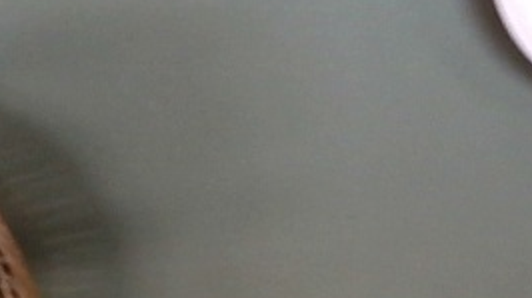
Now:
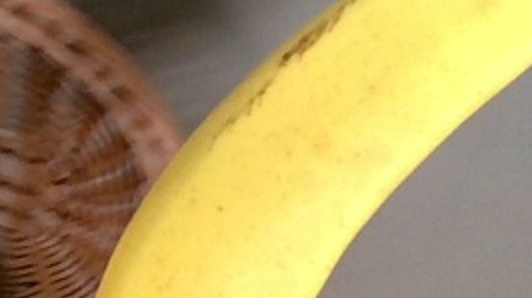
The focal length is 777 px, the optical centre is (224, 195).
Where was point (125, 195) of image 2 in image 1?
out of view
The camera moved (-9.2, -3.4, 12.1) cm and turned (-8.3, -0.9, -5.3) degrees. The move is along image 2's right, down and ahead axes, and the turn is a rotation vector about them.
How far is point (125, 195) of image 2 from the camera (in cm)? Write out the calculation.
Same point in image 1: out of view, so can't triangulate
Depth ≈ 34.3 cm
